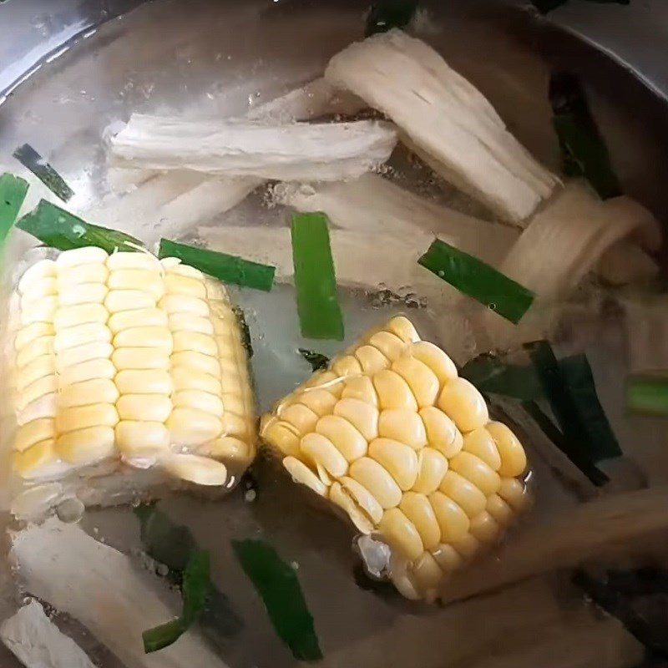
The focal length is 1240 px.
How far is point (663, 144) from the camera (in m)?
0.283
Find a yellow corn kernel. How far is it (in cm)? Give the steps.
Location: (88, 393)
Edges: (58, 398), (118, 388)
Size in pixels = sqrt((118 - 58)^2 + (398 - 388)^2) = 61 px
True size ≈ 1.2 cm
Depth = focal length * true size / size in pixels = 1240 * 1.2 / 61 = 24.4 cm
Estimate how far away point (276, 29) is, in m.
0.307
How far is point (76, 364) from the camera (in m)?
0.241
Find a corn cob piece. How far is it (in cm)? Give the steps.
Location: (403, 454)
Edges: (326, 371), (491, 544)
Size in pixels = sqrt((491 - 326)^2 + (544 - 371)^2) = 239 px
True size ≈ 4.5 cm
Depth = focal length * true size / size in pixels = 1240 * 4.5 / 239 = 23.3 cm
